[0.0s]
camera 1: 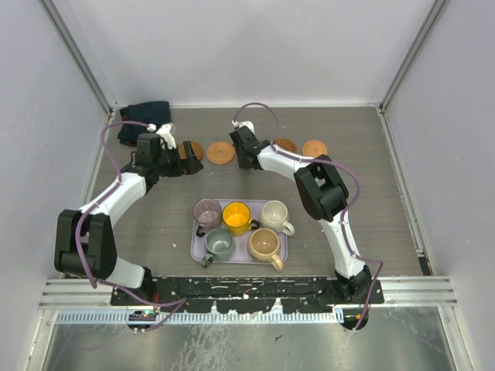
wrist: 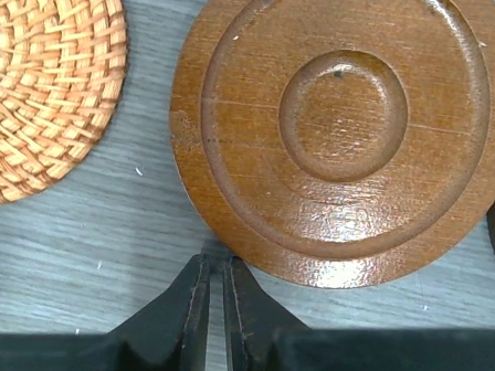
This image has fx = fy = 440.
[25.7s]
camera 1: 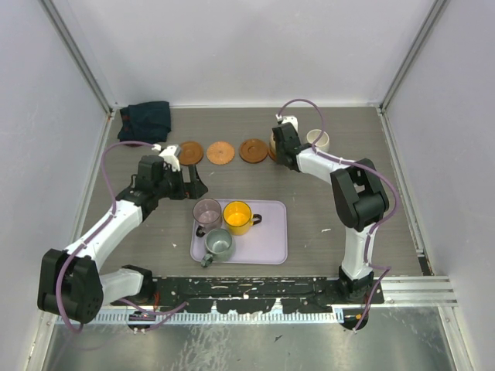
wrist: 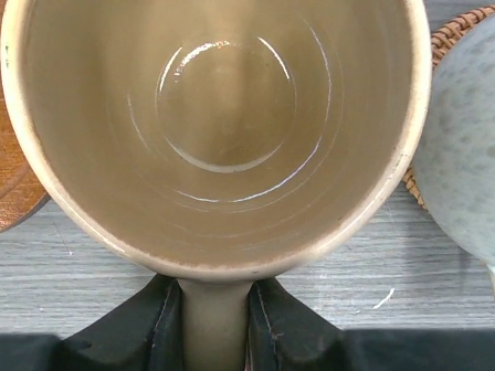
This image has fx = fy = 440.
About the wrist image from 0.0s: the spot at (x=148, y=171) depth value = 14.5 centimeters.
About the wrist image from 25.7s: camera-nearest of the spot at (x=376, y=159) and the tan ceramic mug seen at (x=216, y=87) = The spot at (x=376, y=159).
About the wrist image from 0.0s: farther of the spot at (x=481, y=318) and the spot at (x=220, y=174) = The spot at (x=481, y=318).
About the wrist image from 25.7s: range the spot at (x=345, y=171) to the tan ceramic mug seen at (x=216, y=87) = 6.4 centimeters.
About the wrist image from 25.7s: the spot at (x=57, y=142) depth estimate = 9.8 centimeters.
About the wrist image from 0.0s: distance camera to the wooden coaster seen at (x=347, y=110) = 13.9 centimeters.
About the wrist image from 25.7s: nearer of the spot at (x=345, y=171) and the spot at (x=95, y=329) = The spot at (x=95, y=329).
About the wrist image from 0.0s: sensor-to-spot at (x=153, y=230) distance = 14.8 centimeters.
